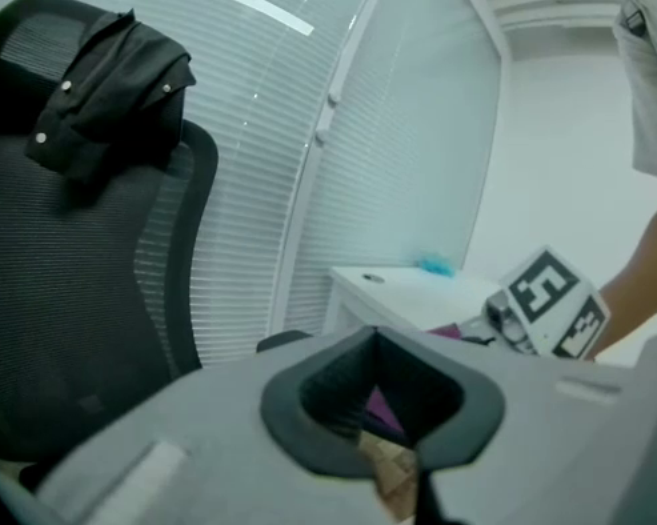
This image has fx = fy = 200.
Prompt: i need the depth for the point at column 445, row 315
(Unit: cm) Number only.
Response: 40.1

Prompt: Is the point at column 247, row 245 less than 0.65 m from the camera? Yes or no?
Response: Yes

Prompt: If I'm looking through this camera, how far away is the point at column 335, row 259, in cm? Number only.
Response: 63.1

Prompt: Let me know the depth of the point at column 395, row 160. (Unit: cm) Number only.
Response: 60.6

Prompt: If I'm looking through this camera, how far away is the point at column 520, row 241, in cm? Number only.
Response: 87.6

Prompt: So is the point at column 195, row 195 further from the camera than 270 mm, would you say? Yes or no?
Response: Yes

